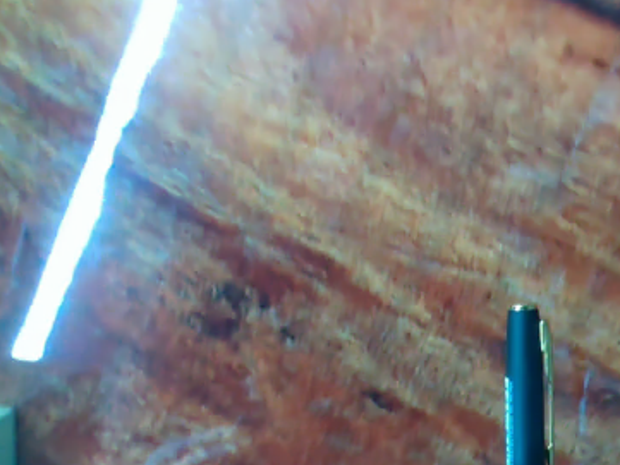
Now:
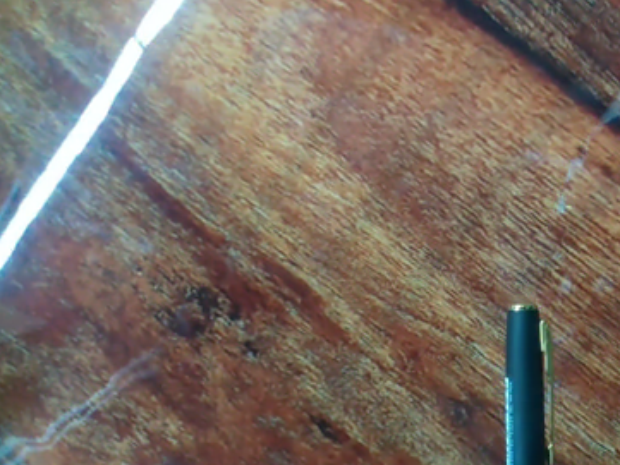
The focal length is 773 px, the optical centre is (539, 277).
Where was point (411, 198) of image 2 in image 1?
[410, 140]
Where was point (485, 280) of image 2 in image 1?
[503, 208]
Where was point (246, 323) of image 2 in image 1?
[278, 309]
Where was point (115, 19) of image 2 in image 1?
[84, 29]
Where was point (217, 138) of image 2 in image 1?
[207, 126]
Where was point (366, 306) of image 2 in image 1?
[391, 264]
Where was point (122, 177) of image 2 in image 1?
[125, 189]
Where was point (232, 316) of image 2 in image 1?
[263, 305]
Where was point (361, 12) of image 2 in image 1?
out of view
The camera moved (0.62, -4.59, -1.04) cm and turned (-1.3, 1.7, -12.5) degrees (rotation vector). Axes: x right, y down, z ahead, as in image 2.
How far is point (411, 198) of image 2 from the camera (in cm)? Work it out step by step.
Same point in image 1: (410, 140)
Lens distortion: small
Corrected for the turn = (410, 140) rotated by (1.3, -1.7, 12.5) degrees = (421, 94)
Disparity in y = 94 - 198 = -104 px
Pixels from centre = 94 - 277 = -183 px
Depth = (focal length * move down - pixels from centre * move ahead) / disparity = (773 * (-4.59) - (-183) * (-1.04)) / (-104) = (-3548.07 - 190.32) / (-104) = -3738.39 / (-104) = 35.9 cm
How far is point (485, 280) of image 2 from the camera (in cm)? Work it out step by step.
Same point in image 1: (503, 208)
Lens distortion: small
Corrected for the turn = (503, 208) rotated by (1.3, -1.7, 12.5) degrees = (498, 182)
Disparity in y = 182 - 280 = -98 px
Pixels from centre = 182 - 277 = -95 px
Depth = (focal length * move down - pixels from centre * move ahead) / disparity = (773 * (-4.59) - (-95) * (-1.04)) / (-98) = (-3548.07 - 98.8) / (-98) = -3646.87 / (-98) = 37.2 cm
